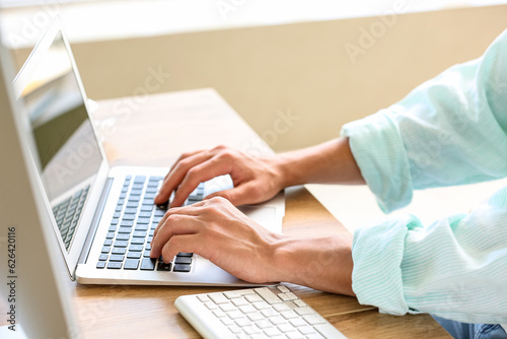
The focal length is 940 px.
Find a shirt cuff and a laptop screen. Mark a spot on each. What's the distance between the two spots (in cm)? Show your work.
Shirt cuff: at (381, 158), depth ≈ 154.2 cm
Laptop screen: at (59, 125), depth ≈ 140.0 cm
Gap in the image plane ≈ 50.4 cm
Depth gap = 154.2 - 140.0 = 14.2 cm
Total distance = √(gap in the image plane² + depth gap²) = √(50.4² + 14.2²) = 52.4 cm
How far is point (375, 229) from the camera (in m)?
1.255
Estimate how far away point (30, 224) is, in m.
0.955
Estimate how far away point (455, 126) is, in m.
1.530
